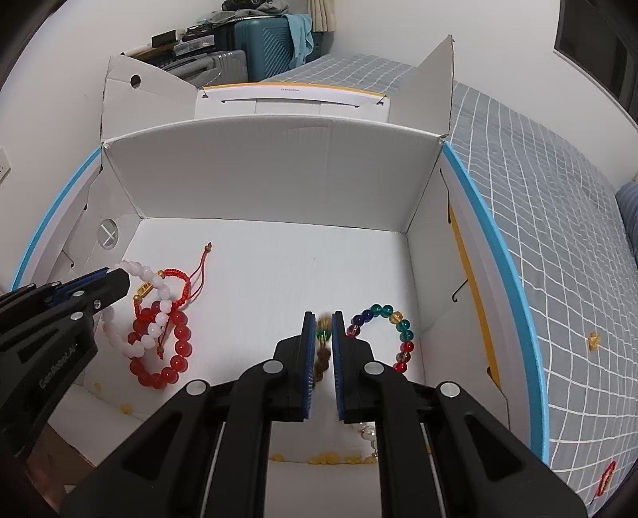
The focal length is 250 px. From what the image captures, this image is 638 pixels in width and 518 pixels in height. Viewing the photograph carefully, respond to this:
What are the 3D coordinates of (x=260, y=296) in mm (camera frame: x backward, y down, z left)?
(-204, 32, 55)

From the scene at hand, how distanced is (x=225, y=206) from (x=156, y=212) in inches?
3.87

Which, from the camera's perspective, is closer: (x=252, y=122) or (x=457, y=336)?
(x=457, y=336)

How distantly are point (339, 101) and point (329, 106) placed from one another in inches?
0.82

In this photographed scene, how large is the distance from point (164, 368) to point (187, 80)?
0.715 metres

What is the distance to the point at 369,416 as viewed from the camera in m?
0.064

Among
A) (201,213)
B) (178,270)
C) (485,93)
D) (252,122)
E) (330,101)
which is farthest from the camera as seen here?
(485,93)

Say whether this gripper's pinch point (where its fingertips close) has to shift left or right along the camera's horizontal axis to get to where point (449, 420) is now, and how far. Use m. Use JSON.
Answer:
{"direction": "right", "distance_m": 0.033}

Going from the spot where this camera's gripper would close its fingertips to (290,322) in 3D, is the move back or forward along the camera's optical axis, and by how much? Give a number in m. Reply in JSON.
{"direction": "forward", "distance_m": 0.063}

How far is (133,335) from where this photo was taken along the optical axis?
6.27 inches

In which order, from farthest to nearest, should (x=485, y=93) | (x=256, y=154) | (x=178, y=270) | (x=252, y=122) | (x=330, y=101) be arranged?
(x=485, y=93)
(x=330, y=101)
(x=178, y=270)
(x=256, y=154)
(x=252, y=122)

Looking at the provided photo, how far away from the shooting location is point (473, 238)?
12.6 centimetres

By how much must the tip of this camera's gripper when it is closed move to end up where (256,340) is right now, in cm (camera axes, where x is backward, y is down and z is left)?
(-5.3, 2.7, 5.5)

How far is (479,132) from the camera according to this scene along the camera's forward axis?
523mm

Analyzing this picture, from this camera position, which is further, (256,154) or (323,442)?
(256,154)

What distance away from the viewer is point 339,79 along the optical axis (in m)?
0.666

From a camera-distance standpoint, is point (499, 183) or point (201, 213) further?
point (499, 183)

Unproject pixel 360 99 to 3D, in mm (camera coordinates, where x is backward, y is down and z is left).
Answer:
(-345, -268, -59)

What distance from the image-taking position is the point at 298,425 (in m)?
0.146

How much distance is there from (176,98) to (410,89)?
34.2 centimetres

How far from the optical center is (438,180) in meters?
0.174

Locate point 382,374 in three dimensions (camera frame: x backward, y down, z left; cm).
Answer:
(-7.2, 3.8, -1.9)

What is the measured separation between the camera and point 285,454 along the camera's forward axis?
0.132 m

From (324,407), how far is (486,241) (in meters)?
0.152

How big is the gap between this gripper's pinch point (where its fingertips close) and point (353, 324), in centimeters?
6.8

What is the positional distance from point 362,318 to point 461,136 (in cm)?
54.8

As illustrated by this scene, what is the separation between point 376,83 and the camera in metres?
0.656
